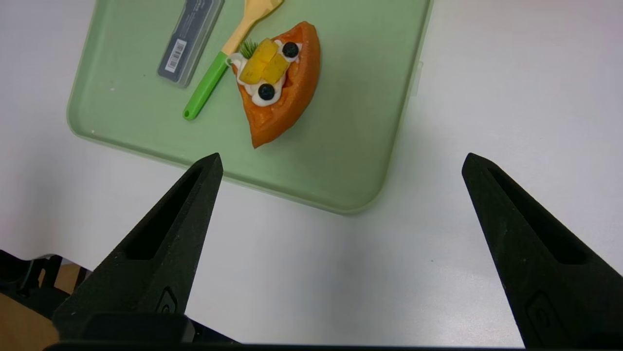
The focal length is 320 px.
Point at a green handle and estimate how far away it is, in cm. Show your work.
Position in the image: (206, 86)
Edge pixels: (185, 119), (226, 54)
Apparent size = √((226 − 185)² + (119 − 54)²) = 77 px
Actual size ≈ 7.6 cm
Distance = focal length × actual size ÷ apparent size = 320 × 7.6 ÷ 77 = 31.6 cm
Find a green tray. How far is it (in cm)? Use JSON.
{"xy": [321, 166], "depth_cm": 28.2}
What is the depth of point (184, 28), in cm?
32.4
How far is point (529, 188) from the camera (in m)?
0.233
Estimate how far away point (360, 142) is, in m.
0.273
